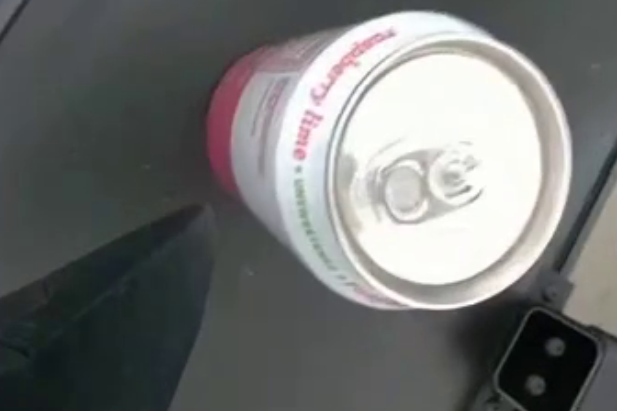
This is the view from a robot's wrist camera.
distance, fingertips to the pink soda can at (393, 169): 1.2 cm.
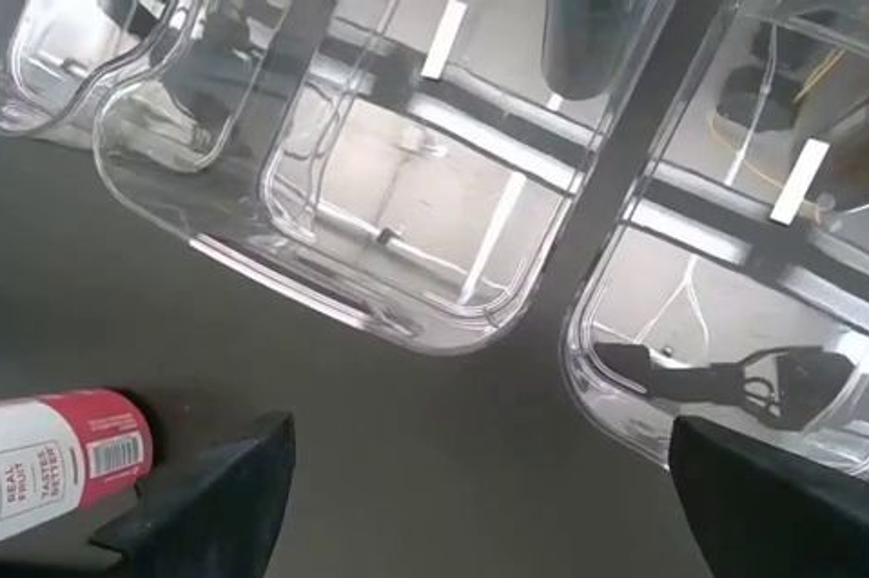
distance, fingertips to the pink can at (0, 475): 21.2 cm.
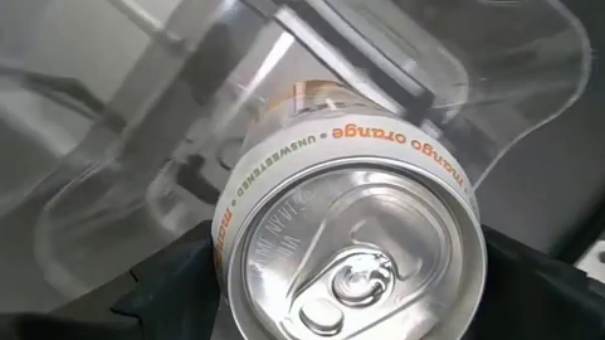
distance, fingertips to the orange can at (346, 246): 2.3 cm.
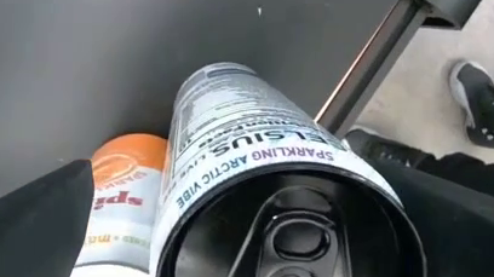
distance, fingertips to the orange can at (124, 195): 5.1 cm.
